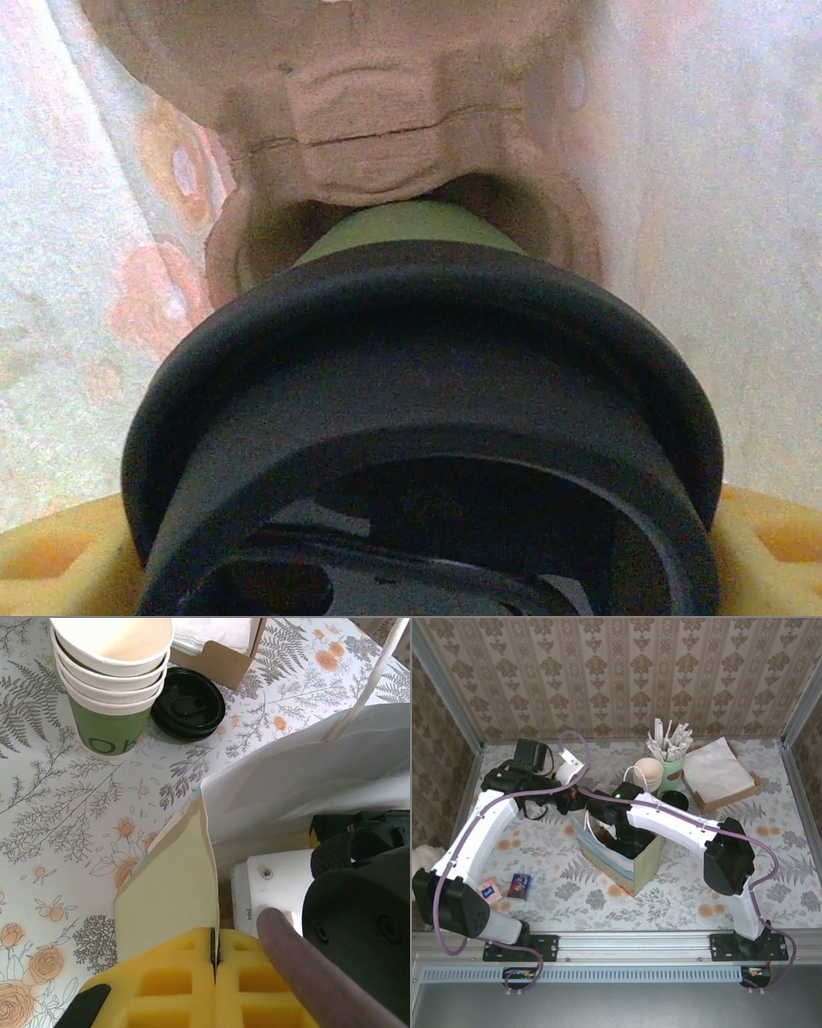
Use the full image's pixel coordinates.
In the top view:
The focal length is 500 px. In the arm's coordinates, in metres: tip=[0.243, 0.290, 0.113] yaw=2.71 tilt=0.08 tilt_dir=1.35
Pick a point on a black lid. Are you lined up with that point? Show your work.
Black lid: at (423, 383)
Where the gripper would land: (411, 268)
Gap right in the picture ≈ 0.001 m
Gap up in the picture ≈ 0.044 m (measured in the arm's xy plane; from this camera angle, the point appears below the landing spot)
Picture right, in the arm's axes = (cos(yaw), sin(yaw)) = (cos(2.71), sin(2.71)) = (-0.908, 0.418)
Picture up, in the arm's axes = (-sin(yaw), cos(yaw)) = (-0.418, -0.908)
Move = gap right * picture right + gap up * picture up = 0.001 * (-0.908, 0.418) + 0.044 * (-0.418, -0.908) = (-0.019, -0.040) m
Target = tip + move = (0.243, 0.290) + (-0.019, -0.040) = (0.224, 0.250) m
Distance to move = sqrt((-0.019)^2 + (-0.040)^2) = 0.044 m
Lined up (within 0.02 m)? 0.044 >= 0.02, so no
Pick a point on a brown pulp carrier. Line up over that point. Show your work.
Brown pulp carrier: at (372, 115)
Where the gripper would land: (411, 268)
Gap right in the picture ≈ -0.008 m
Gap up in the picture ≈ 0.057 m
Picture right, in the arm's axes = (cos(yaw), sin(yaw)) = (cos(2.71), sin(2.71)) = (-0.908, 0.418)
Picture up, in the arm's axes = (-sin(yaw), cos(yaw)) = (-0.418, -0.908)
Move = gap right * picture right + gap up * picture up = -0.008 * (-0.908, 0.418) + 0.057 * (-0.418, -0.908) = (-0.017, -0.055) m
Target = tip + move = (0.243, 0.290) + (-0.017, -0.055) = (0.226, 0.235) m
Distance to move = sqrt((-0.017)^2 + (-0.055)^2) = 0.058 m
Lined up already (within 0.02 m)? 0.058 >= 0.02, so no
